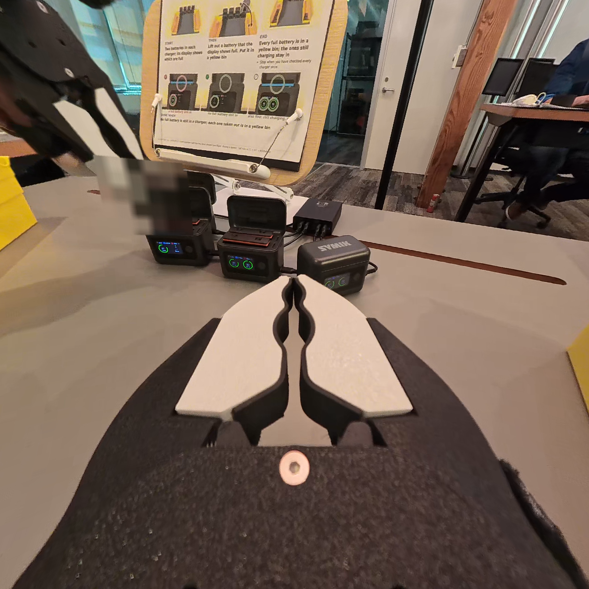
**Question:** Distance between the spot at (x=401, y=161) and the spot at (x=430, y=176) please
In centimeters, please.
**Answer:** 144.1 cm.

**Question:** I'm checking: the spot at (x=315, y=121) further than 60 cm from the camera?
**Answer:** No.

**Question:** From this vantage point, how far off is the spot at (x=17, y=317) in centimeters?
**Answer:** 26.3 cm.

